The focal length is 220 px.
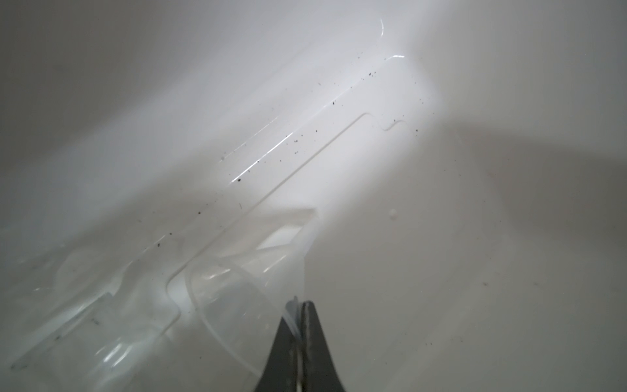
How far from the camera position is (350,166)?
0.157 meters

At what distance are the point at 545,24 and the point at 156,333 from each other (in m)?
0.256

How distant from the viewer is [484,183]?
185 millimetres

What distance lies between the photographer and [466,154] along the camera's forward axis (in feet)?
0.578

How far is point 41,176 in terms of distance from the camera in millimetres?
118

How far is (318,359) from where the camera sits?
0.208 ft

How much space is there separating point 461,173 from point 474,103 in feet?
0.174

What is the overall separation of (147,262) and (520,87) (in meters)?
0.237

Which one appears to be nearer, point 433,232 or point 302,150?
point 302,150

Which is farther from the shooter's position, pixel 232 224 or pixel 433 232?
pixel 433 232

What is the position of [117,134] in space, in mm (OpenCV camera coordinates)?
(-105, -30, 126)

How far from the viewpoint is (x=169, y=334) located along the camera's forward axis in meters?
0.131

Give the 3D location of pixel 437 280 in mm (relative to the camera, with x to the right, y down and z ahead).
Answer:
(109, 68, 175)

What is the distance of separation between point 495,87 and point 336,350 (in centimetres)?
19.2

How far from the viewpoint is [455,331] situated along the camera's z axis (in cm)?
17.8

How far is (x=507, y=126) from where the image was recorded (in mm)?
143

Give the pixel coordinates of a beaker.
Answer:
(237, 288)
